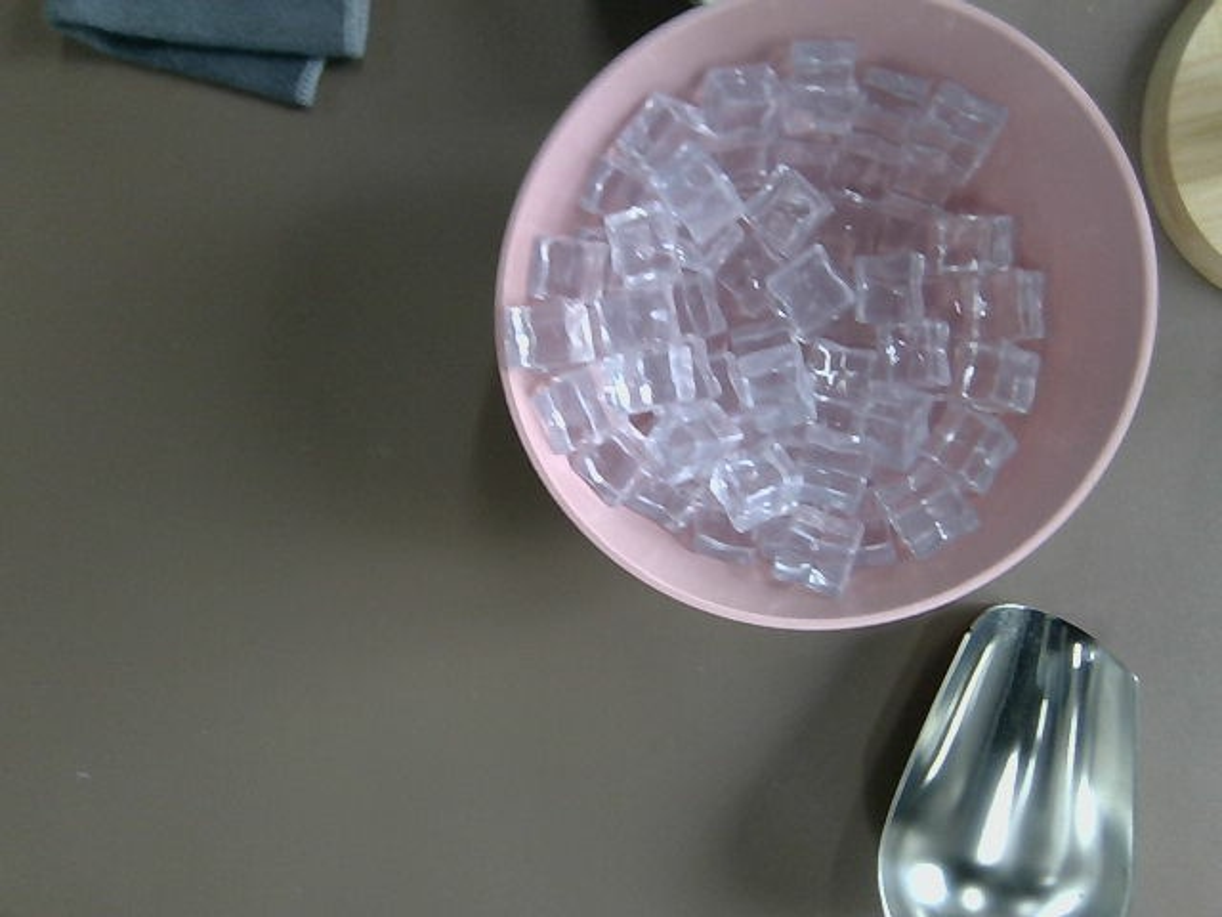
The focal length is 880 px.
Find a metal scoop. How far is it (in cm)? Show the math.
Position in the image: (1012, 807)
Edge pixels: (909, 760), (1135, 765)
Apparent size = sqrt((1135 - 909)^2 + (765 - 760)^2) = 226 px
Physical size ≈ 9.0 cm
Distance from the camera = focal length * physical size / apparent size = 880 * 9.0 / 226 = 35.0 cm
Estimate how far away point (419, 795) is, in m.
0.396
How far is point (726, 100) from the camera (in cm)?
28.8
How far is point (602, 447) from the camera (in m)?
0.300
